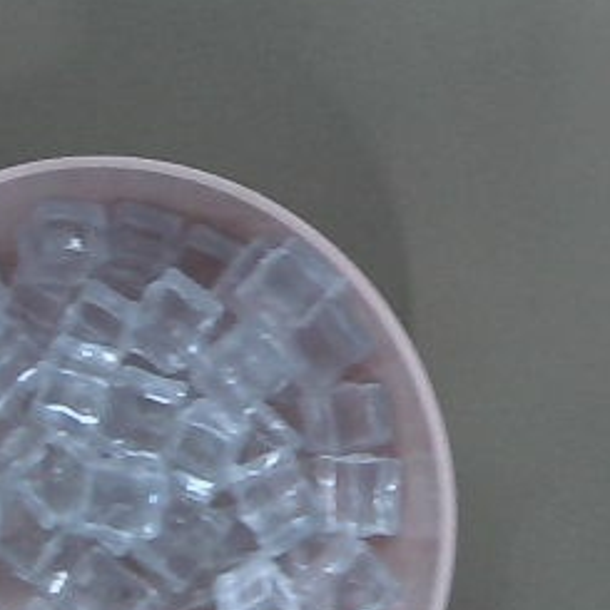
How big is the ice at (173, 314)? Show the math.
Real size ≈ 2.9 cm
Endpoints: (145, 359), (195, 281)
Size in pixels = √((195 − 145)² + (359 − 281)²) = 93 px
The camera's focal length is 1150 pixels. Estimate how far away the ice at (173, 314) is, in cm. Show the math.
Distance = focal length × real size / size in pixels = 1150 × 2.9 / 93 = 35.9 cm
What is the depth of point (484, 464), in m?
0.412
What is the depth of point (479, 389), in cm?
41.4
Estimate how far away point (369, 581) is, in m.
0.351
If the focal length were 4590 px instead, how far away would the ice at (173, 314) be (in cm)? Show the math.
Distance = focal length × real size / size in pixels = 4590 × 2.9 / 93 = 143.1 cm
